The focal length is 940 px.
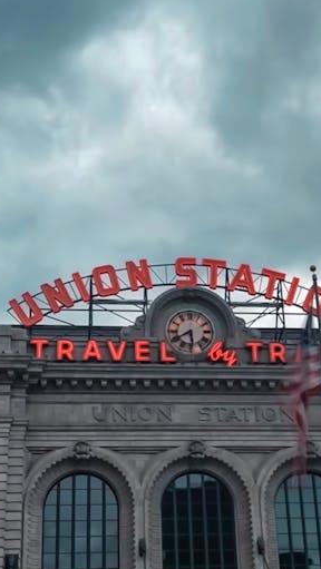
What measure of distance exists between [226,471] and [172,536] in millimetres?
3943

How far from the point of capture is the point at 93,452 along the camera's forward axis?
4282 cm

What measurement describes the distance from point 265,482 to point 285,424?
121 inches

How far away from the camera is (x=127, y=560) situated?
135 ft

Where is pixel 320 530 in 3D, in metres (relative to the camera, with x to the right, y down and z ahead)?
(7.49, 11.55, 43.21)

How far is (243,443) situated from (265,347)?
534 centimetres

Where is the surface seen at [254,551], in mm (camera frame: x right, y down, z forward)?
(4239, 12062, 41612)

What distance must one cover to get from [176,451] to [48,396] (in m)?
6.55

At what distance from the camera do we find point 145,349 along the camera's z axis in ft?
149

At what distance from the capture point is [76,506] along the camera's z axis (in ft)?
140

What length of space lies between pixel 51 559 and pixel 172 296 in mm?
14175

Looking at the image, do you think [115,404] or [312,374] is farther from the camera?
[115,404]

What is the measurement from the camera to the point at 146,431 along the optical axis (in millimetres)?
43614

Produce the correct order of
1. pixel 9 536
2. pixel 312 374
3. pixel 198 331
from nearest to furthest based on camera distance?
1. pixel 312 374
2. pixel 9 536
3. pixel 198 331

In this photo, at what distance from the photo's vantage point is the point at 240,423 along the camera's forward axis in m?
44.2

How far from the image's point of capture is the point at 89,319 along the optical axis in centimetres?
4865

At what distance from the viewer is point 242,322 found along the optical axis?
47628 mm

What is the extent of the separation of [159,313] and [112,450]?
7.75m

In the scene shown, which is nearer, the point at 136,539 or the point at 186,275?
the point at 136,539

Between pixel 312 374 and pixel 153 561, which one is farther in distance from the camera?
pixel 153 561

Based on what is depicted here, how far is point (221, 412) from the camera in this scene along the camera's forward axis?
1751 inches

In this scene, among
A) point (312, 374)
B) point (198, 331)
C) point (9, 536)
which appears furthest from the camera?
point (198, 331)

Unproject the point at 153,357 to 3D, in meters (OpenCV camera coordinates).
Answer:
(-0.35, 3.59, 45.46)
